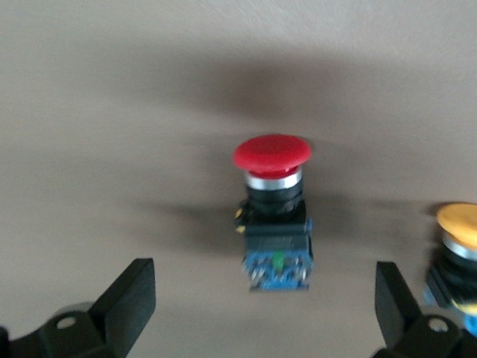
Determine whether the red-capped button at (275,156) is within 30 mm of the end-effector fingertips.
no

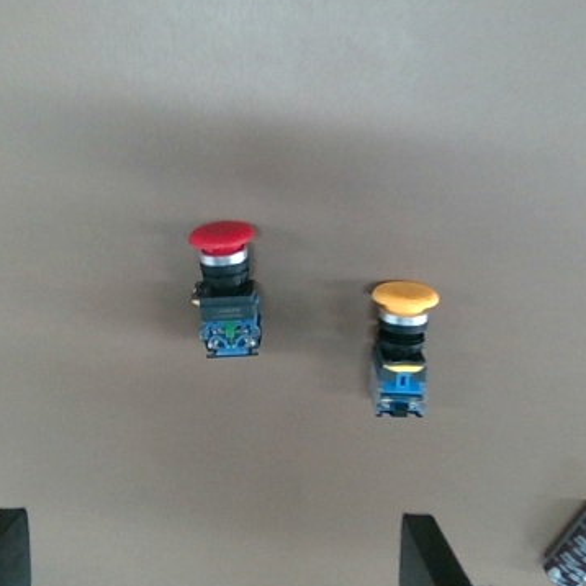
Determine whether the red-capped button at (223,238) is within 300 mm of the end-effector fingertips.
yes

